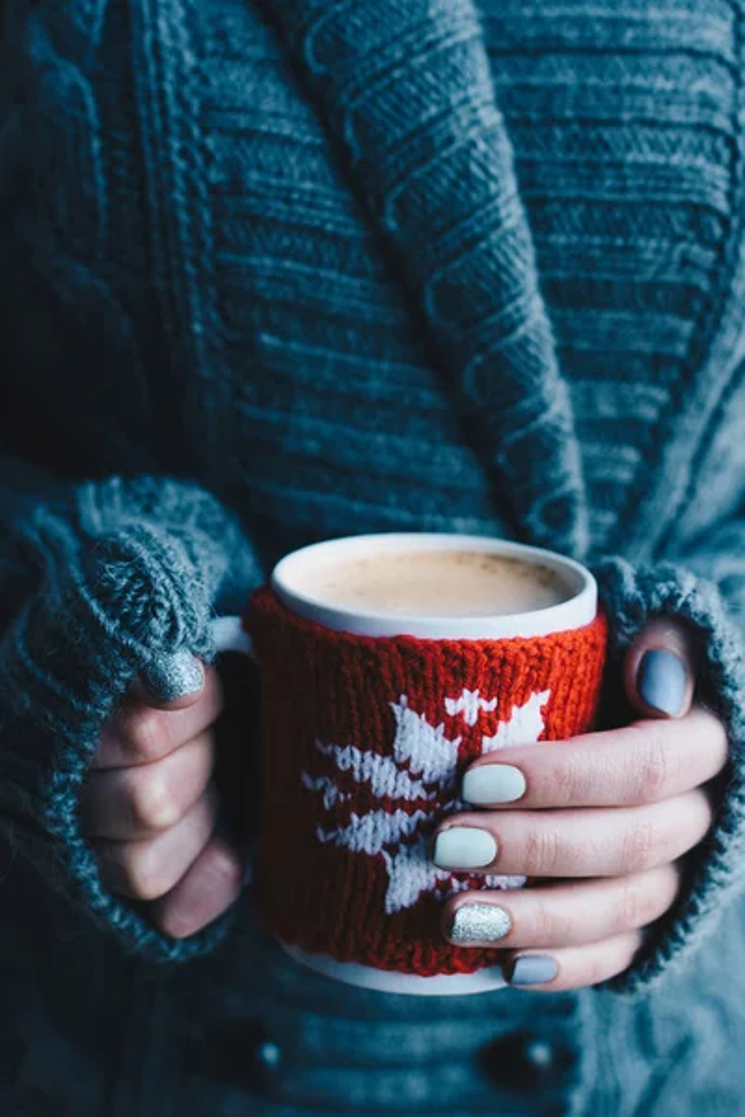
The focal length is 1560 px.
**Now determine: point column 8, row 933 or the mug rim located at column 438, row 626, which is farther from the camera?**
Point column 8, row 933

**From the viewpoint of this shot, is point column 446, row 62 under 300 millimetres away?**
No

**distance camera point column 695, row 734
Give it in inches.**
16.8 inches

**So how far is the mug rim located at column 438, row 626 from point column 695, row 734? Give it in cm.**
8.9 centimetres

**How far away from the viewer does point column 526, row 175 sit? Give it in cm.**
46.5 centimetres

